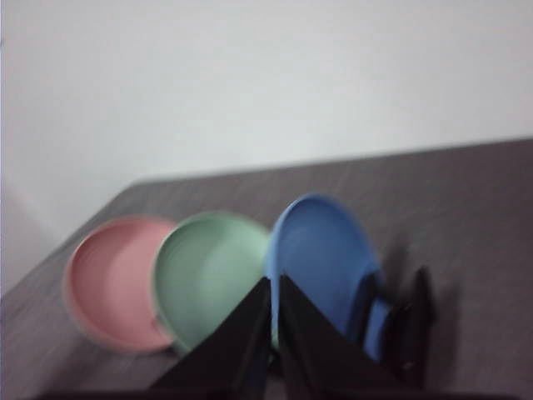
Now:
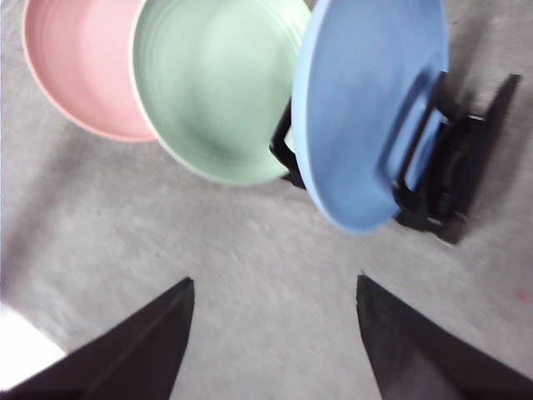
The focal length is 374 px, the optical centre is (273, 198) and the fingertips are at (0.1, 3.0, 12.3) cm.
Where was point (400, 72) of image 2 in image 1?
[345, 279]
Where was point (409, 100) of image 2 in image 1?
[357, 299]
